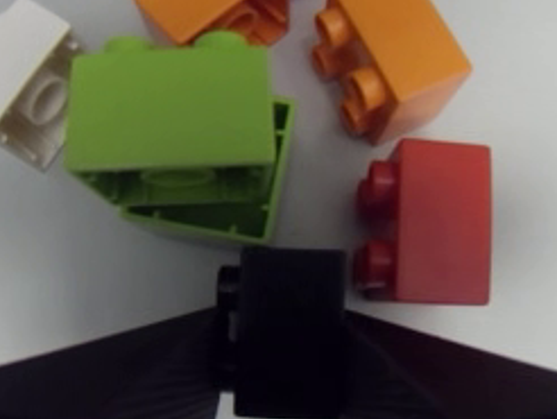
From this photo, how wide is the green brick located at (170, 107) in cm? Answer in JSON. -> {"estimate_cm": 3.0}
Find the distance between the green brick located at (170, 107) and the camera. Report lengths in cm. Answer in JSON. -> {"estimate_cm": 7.4}
